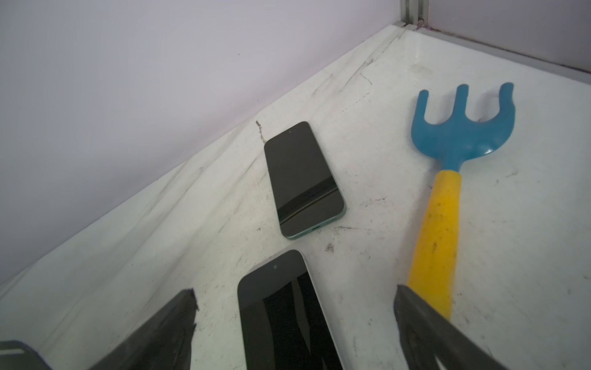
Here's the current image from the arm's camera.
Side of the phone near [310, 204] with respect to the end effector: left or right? right
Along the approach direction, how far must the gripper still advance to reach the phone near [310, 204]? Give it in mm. 121 mm
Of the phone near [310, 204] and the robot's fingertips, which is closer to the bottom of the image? the robot's fingertips
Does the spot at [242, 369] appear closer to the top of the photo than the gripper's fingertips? no
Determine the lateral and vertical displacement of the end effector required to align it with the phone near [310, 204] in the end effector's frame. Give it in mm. right by 18 mm, then down by 30 mm
